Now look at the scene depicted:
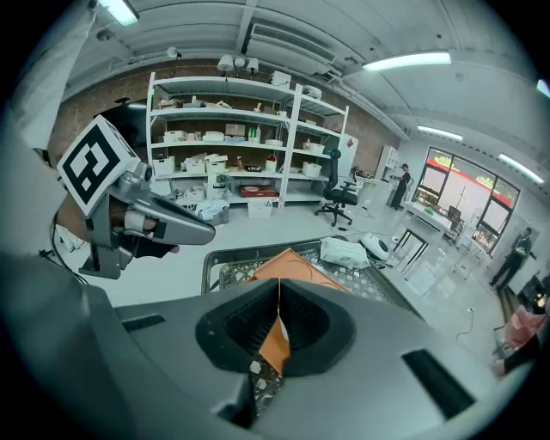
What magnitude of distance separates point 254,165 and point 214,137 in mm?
1015

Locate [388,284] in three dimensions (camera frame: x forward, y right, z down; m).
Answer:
(0.371, 0.424, 0.268)

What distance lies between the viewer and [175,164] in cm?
184.5

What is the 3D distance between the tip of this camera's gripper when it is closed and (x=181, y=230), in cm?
11.3

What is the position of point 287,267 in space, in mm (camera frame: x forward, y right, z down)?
(339, 25, 146)

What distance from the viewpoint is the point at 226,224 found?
1.727 metres

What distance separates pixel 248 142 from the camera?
1694 millimetres

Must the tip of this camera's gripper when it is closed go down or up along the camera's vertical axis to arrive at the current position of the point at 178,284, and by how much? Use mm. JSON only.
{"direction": "down", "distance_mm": 576}

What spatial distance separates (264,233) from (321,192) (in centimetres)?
171.3

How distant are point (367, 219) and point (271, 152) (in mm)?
2429

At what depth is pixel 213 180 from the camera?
166.9 cm

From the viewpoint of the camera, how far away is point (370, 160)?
338.6 cm

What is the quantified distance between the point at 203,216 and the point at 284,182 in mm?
1332

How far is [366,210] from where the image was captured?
9.479 feet

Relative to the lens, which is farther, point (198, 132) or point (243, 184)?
point (243, 184)

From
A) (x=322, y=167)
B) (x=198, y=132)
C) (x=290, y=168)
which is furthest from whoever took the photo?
(x=322, y=167)

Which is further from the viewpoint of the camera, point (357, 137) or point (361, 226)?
point (357, 137)

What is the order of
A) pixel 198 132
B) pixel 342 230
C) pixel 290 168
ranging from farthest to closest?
pixel 290 168, pixel 342 230, pixel 198 132

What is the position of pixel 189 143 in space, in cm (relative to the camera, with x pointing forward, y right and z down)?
(136.8, -116.6, -93.7)

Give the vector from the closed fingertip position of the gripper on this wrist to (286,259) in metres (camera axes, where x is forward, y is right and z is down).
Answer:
(0.255, 0.031, 0.079)

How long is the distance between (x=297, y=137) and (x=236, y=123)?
3.998 ft

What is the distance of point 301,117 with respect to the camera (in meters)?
2.213

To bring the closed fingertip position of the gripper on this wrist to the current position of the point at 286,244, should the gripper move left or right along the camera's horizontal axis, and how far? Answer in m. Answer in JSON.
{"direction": "right", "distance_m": 0.040}

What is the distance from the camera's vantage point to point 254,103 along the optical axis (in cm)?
181.3

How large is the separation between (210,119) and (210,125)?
11.6 centimetres

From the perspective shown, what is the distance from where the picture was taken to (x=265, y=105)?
188.5cm

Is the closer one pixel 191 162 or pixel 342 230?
pixel 191 162
